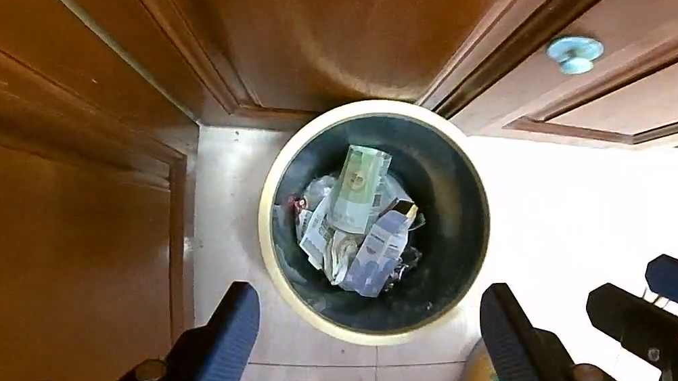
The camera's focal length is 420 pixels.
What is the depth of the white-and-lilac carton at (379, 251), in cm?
53.0
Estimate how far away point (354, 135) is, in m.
0.47
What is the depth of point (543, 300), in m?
0.67
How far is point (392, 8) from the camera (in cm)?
23.5
